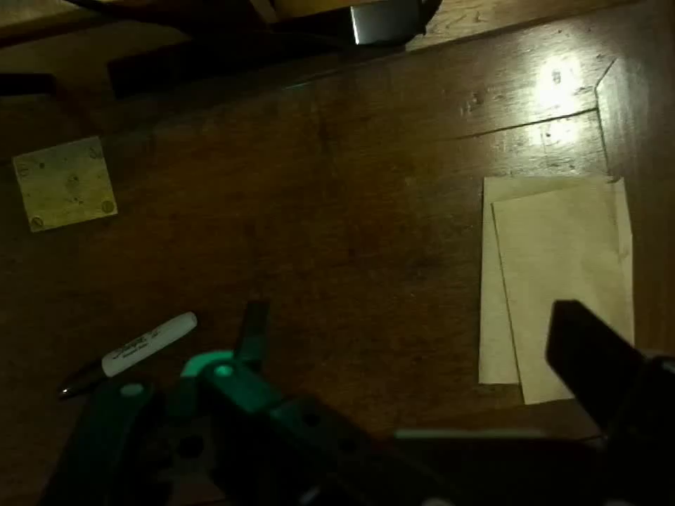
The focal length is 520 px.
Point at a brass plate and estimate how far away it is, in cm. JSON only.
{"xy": [65, 183], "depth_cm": 41.7}
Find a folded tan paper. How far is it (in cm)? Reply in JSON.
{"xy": [541, 282], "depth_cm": 39.9}
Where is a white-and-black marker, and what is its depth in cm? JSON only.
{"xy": [149, 342], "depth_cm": 42.4}
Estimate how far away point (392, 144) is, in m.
0.389
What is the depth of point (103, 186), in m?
0.415
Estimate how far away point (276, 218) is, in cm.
40.7
